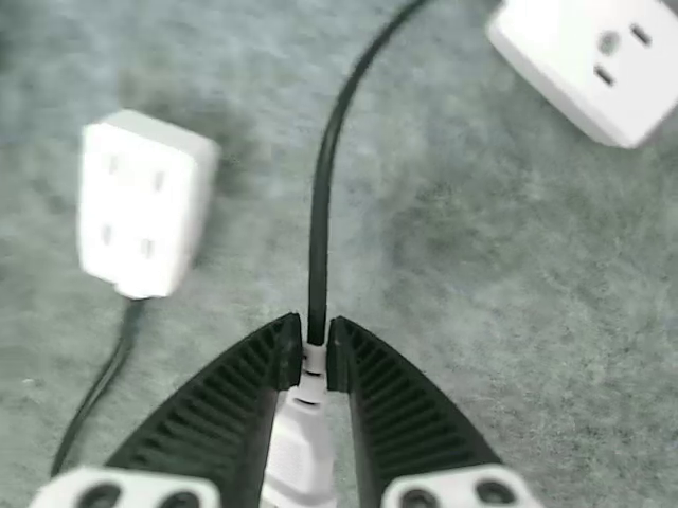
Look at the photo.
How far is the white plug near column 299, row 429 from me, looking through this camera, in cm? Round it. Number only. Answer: 13
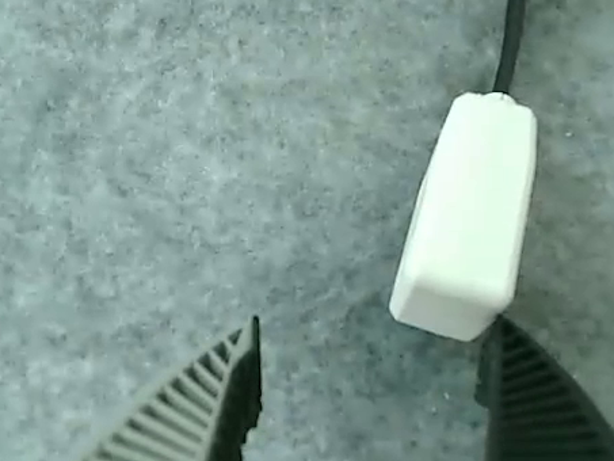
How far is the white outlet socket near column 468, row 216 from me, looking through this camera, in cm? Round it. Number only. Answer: 12
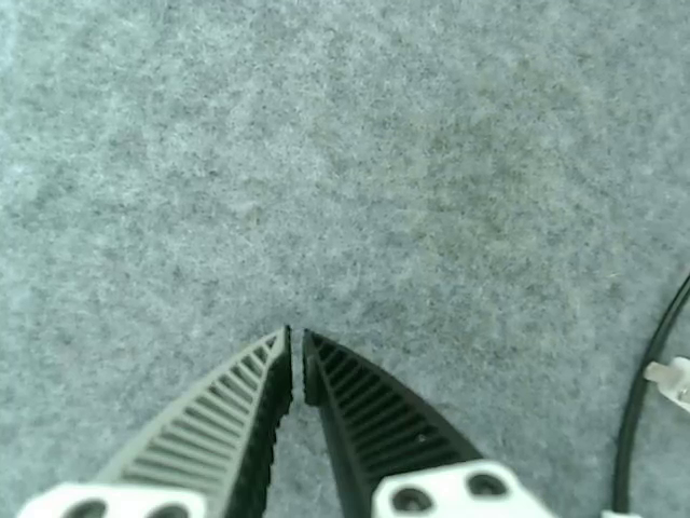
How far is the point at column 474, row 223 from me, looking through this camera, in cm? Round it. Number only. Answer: 17
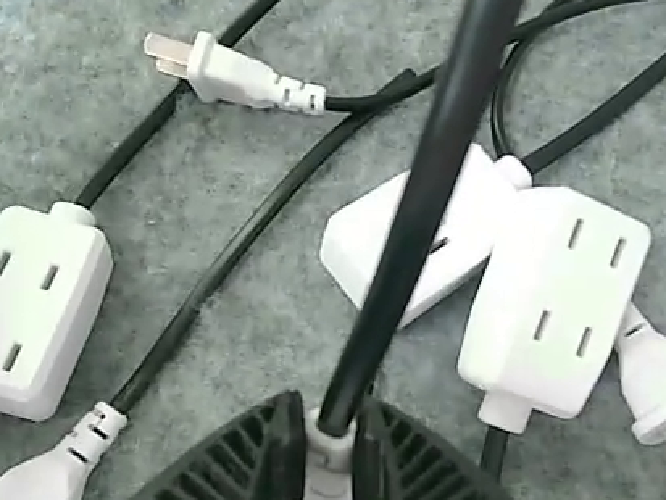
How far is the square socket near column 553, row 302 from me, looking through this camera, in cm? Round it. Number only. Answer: 17
